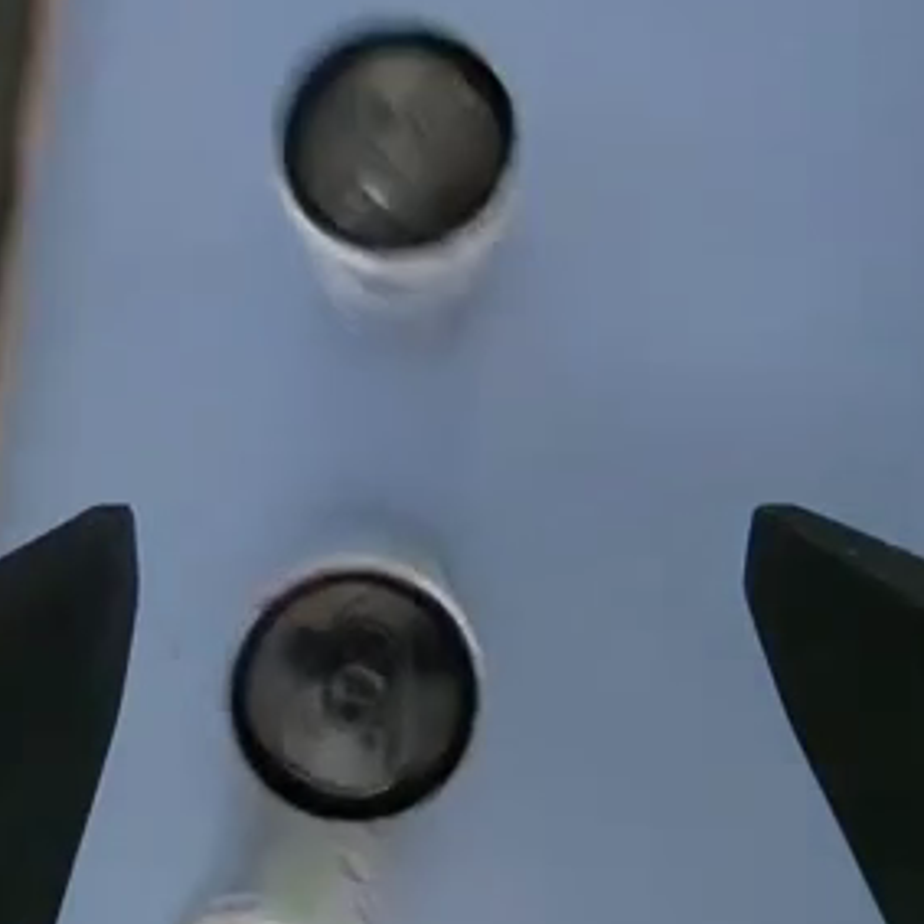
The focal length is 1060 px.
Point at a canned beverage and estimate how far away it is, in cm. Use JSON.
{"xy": [396, 132], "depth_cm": 23.2}
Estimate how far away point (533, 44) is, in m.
0.392
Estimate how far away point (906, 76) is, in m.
0.385
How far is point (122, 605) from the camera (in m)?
0.101
